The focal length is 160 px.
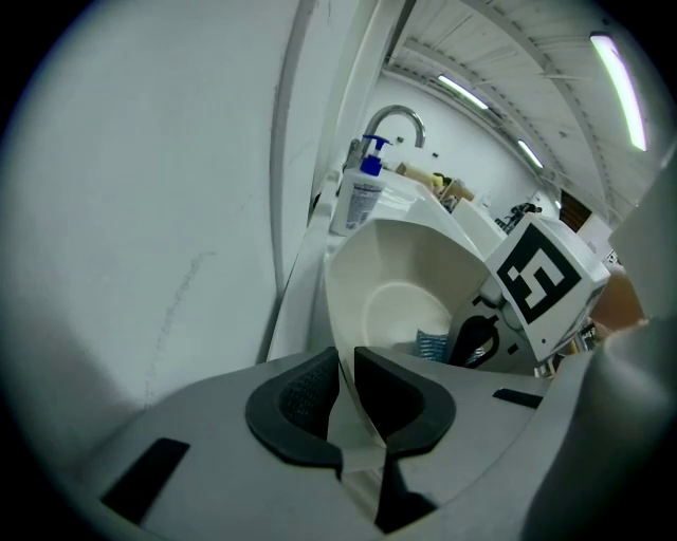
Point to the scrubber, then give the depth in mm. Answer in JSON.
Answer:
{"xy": [431, 344], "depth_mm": 187}

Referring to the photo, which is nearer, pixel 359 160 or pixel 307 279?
pixel 307 279

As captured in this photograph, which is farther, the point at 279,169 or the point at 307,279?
the point at 307,279

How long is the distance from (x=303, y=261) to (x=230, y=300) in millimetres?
118

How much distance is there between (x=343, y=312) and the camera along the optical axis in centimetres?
18.1

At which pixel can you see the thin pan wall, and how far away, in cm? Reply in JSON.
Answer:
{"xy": [386, 281], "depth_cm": 24.6}

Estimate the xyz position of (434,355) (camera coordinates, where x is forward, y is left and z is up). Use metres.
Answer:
(0.180, -0.123, -0.113)

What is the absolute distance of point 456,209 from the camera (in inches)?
105.28

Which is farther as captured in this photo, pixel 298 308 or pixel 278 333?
pixel 298 308

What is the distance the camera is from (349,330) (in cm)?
18.0

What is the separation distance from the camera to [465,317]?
16.2 cm

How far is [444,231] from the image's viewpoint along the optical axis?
52.1cm

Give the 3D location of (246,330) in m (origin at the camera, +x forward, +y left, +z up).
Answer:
(0.085, 0.057, -0.036)

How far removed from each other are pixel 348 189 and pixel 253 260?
195mm

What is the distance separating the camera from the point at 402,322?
0.711ft

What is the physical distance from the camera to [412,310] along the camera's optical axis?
23.5 centimetres

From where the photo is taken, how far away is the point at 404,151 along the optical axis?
3277mm

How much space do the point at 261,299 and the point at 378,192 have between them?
0.756 ft
